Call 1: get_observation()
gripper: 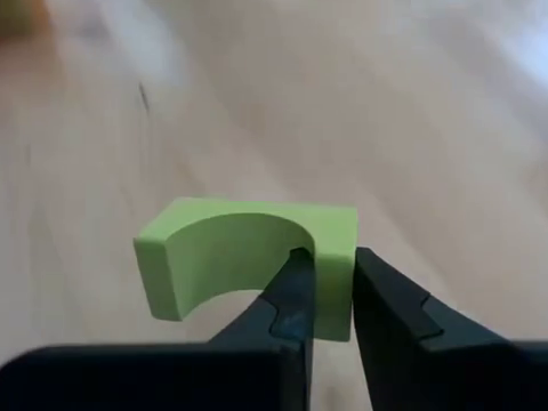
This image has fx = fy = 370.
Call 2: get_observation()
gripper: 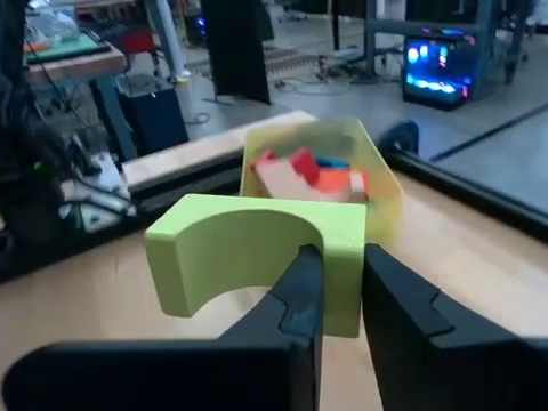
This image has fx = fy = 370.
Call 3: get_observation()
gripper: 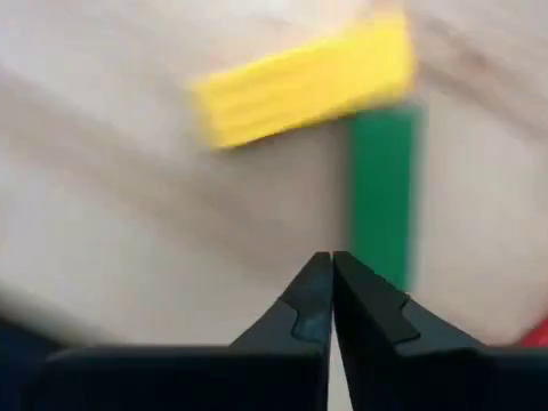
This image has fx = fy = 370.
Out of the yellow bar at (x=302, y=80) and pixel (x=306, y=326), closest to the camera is pixel (x=306, y=326).
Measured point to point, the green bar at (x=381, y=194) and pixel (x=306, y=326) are 8.0 cm apart.
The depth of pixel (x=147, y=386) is 3.5 cm.
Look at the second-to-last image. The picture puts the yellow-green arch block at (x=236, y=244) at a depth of 11.6 cm.
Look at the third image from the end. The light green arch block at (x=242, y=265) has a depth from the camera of 11.9 cm.
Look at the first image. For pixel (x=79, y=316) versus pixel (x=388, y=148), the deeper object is pixel (x=388, y=148).
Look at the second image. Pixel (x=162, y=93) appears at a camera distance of 197.3 cm.
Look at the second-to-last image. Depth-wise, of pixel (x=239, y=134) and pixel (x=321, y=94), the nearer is pixel (x=239, y=134).
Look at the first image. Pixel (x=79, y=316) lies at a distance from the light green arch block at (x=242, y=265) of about 14.5 cm.
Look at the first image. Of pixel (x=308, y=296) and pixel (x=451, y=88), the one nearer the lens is pixel (x=308, y=296).
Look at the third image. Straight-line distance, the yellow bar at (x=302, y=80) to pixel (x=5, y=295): 15.1 cm.
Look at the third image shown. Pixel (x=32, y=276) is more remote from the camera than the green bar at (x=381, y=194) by 2.9 cm.
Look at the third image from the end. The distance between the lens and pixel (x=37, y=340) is 21.0 cm.
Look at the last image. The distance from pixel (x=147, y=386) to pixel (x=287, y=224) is 11.4 cm.
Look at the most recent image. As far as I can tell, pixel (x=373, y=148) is 12.6 cm from the camera.
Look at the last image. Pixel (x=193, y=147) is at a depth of 13.9 cm.
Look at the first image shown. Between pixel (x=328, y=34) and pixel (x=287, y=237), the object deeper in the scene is pixel (x=328, y=34).
